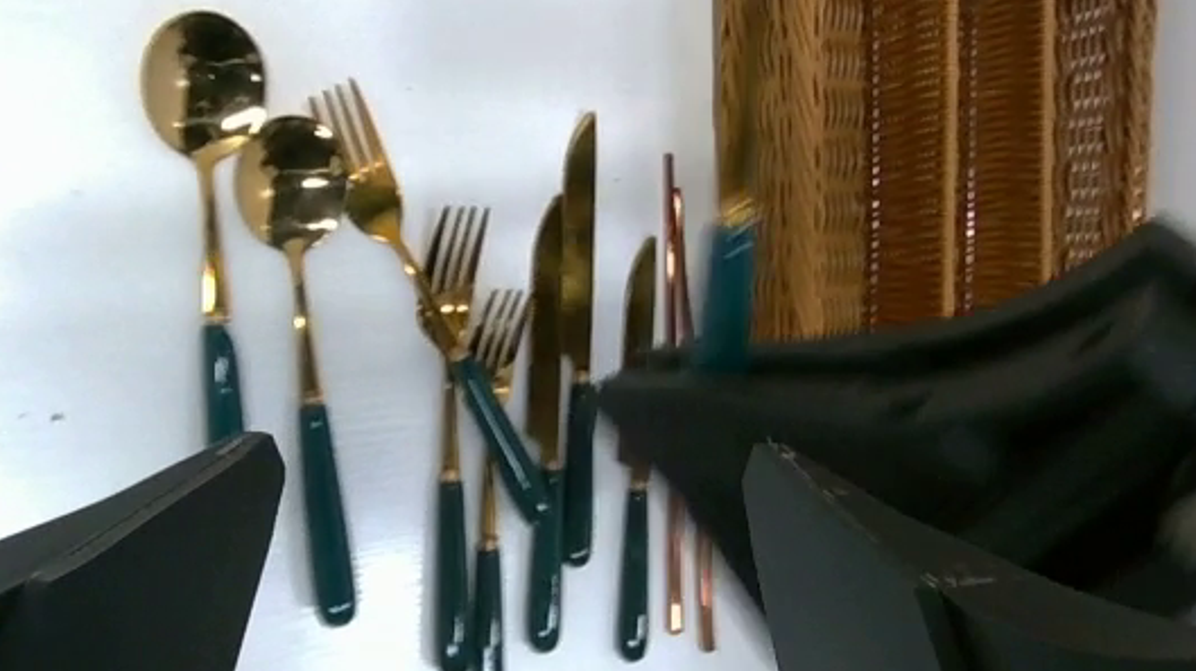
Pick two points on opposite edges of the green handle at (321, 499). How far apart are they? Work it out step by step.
Actual size ≈ 8.3 cm
Edges: (308, 403), (339, 624)
Size in the image = √((339 - 308)² + (624 - 403)²) = 223 px
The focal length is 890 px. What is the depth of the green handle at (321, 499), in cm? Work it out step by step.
Distance = focal length × actual size / size in the image = 890 × 8.3 / 223 = 33.1 cm
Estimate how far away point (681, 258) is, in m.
0.413
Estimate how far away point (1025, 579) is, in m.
0.088
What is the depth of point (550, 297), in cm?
37.7
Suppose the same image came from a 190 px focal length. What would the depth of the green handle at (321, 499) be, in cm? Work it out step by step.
Distance = focal length × actual size / size in the image = 190 × 8.3 / 223 = 7.1 cm
